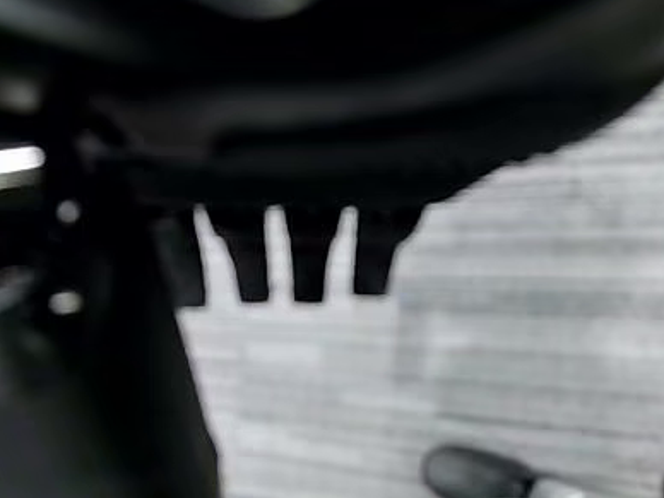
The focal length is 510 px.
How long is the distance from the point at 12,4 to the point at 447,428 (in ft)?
1.99

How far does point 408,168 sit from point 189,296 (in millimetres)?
83

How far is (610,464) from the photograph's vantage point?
0.54m

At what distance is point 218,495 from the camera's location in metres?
0.07

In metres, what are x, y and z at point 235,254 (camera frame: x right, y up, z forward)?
(-0.027, -0.002, 0.141)

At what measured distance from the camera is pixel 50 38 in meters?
0.05

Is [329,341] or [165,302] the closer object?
[165,302]

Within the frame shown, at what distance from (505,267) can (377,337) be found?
16.9 centimetres

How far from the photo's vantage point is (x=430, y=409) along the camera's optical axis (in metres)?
0.59

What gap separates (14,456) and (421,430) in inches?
23.29

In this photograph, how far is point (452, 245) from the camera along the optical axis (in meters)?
0.63

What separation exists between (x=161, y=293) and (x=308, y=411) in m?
0.61

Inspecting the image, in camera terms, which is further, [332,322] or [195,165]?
[332,322]

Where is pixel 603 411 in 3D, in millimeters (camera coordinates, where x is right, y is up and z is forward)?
(289, -175, 552)

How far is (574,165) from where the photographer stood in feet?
2.02

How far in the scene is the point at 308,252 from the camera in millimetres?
156

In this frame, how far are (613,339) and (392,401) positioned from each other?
0.813ft

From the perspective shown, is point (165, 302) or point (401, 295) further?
point (401, 295)

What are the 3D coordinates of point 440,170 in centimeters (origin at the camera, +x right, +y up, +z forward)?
(1.4, 1.0, 7.2)

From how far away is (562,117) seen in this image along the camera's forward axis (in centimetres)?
6.7

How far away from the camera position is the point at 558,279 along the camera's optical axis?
592mm
